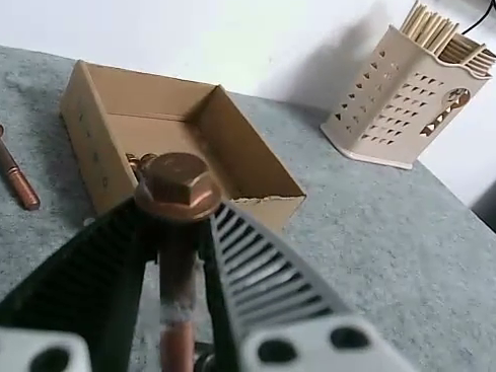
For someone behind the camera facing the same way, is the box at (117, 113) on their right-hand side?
No
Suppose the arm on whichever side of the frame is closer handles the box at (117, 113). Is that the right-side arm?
No
